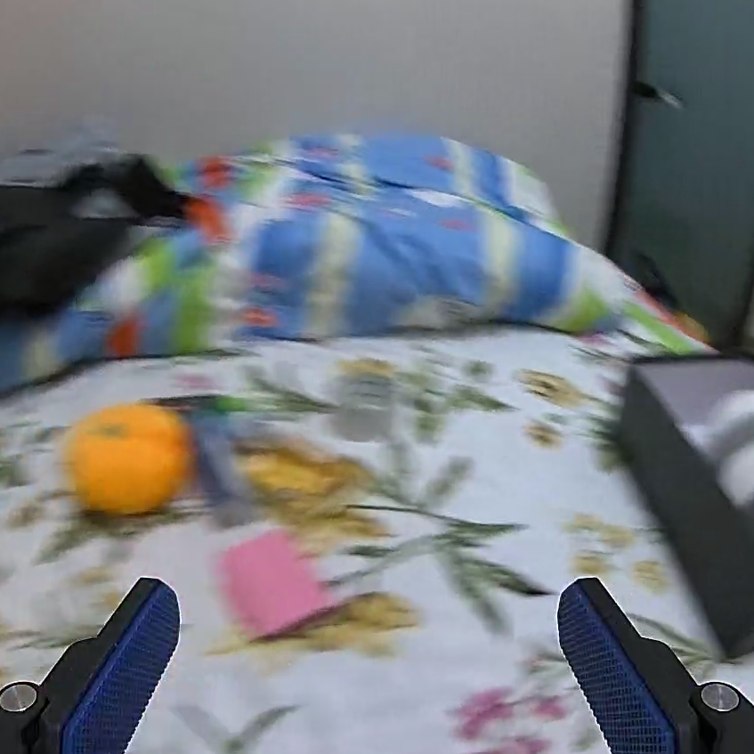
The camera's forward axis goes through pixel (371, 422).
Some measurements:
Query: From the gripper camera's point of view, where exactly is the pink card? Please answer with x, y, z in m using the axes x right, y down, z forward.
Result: (-0.085, 0.130, 0.449)
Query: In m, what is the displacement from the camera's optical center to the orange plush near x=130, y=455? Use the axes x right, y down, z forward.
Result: (-0.243, 0.018, 0.513)
